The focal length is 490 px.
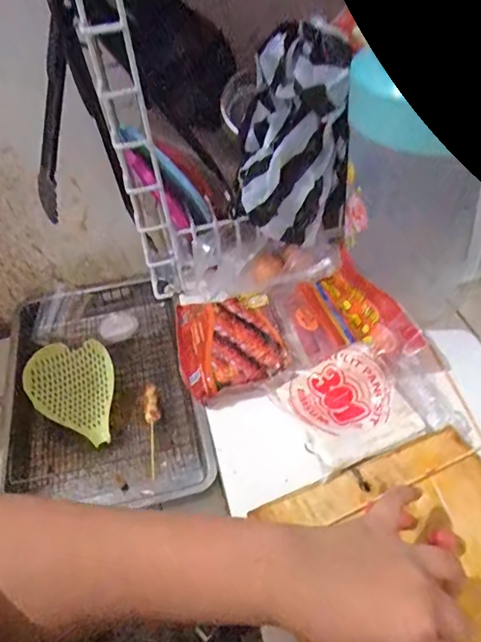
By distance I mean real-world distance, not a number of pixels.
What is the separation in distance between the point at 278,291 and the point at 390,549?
12.93 inches

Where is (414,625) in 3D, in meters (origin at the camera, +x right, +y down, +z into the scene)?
(0.096, 0.168, 0.273)

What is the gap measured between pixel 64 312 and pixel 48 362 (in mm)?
133

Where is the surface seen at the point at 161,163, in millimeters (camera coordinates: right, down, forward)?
(-80, -158, 497)

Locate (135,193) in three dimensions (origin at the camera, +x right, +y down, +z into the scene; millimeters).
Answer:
(-111, -135, 521)

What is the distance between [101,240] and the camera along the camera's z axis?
0.86 m

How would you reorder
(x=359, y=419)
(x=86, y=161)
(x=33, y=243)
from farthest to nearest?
(x=33, y=243) → (x=86, y=161) → (x=359, y=419)

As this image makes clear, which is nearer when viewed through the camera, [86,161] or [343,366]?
[343,366]

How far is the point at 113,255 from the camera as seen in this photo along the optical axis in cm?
88.2

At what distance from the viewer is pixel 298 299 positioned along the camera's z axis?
56.9 cm

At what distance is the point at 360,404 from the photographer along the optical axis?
0.45 m

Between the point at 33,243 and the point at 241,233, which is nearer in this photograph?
the point at 241,233

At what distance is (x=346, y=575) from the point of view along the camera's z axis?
0.29m

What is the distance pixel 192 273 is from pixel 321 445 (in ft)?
0.86

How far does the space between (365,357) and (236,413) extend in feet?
1.02

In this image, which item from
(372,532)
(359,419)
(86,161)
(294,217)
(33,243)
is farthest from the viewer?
(33,243)

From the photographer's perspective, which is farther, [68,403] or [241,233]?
[68,403]

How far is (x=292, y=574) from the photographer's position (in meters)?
0.29

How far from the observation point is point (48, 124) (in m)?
0.58

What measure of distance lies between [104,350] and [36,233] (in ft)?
0.73

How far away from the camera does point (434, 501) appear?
0.39m

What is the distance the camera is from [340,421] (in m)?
0.44

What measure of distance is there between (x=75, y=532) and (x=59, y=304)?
0.66 metres
